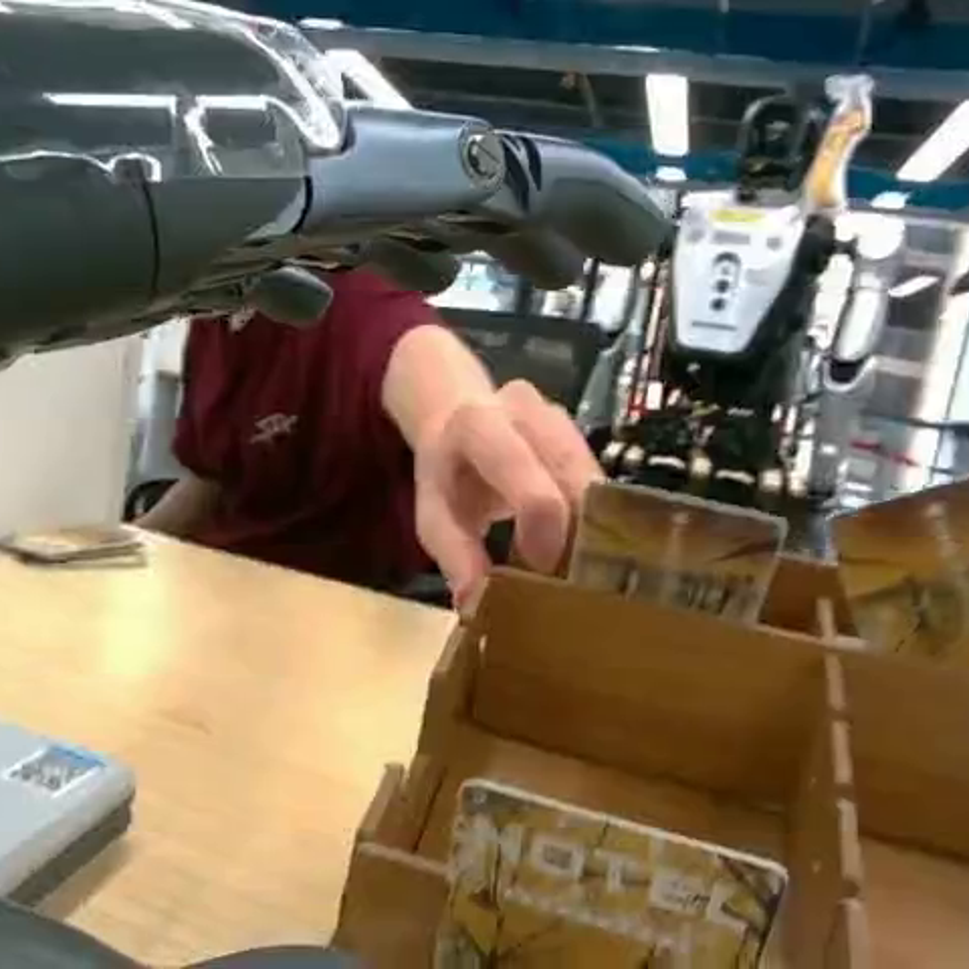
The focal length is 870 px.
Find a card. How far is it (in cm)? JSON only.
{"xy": [584, 889], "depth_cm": 15.8}
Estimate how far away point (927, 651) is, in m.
0.24
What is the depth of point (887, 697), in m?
0.25
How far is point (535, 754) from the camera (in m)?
0.28
